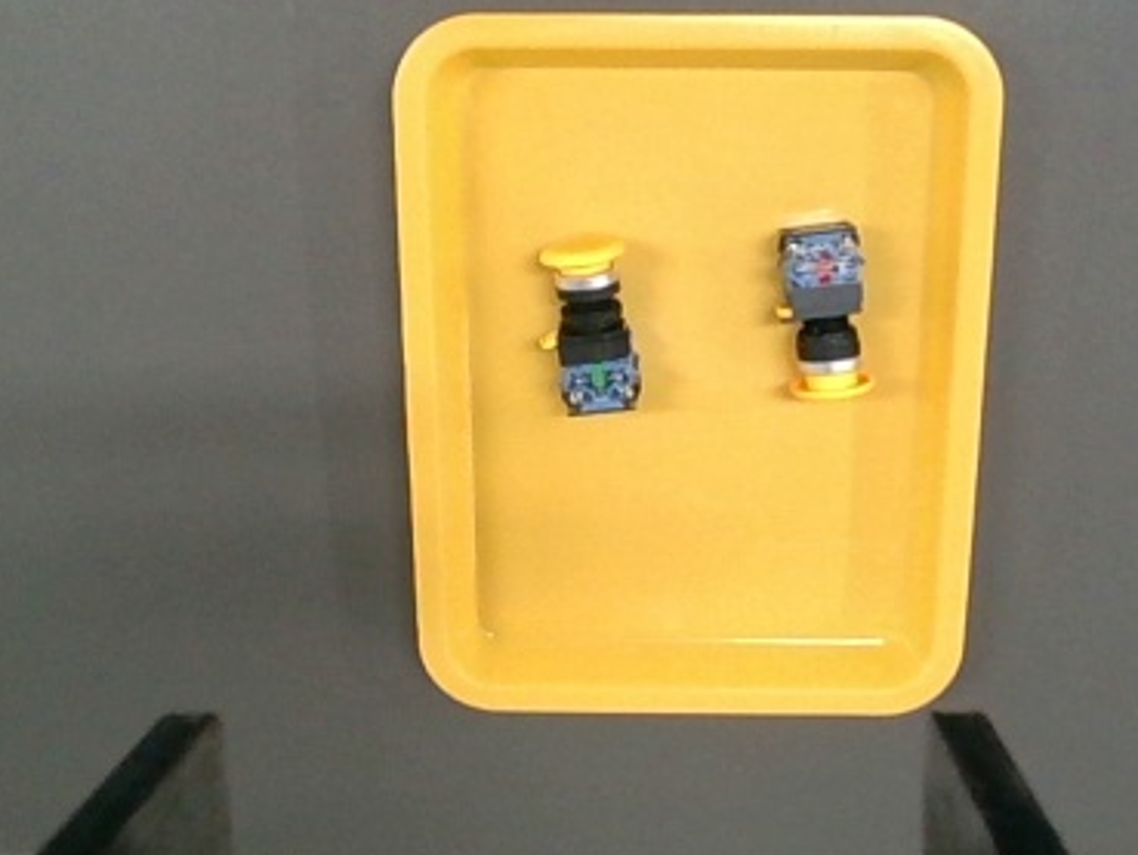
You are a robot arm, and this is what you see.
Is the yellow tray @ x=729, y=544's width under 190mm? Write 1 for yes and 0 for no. 0
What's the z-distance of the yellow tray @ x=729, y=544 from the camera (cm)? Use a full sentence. The yellow tray @ x=729, y=544 lies at roughly 60.0cm from the camera.
